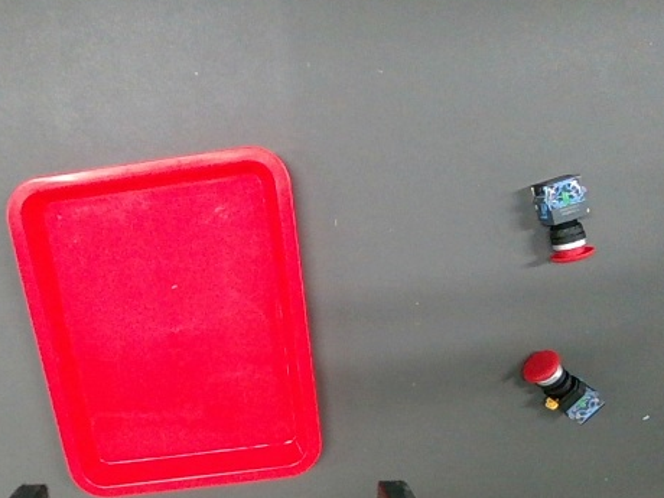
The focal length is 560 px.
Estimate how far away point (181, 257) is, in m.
0.554
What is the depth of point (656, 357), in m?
0.574
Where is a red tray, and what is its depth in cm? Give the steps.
Location: (162, 266)
Opposite edges: (144, 163), (190, 487)
Size in pixels = √((190 − 144)² + (487 − 163)²) = 327 px
True size ≈ 33.4 cm
Distance = focal length × true size ÷ size in pixels = 560 × 33.4 ÷ 327 = 57.2 cm
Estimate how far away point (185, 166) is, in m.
0.514
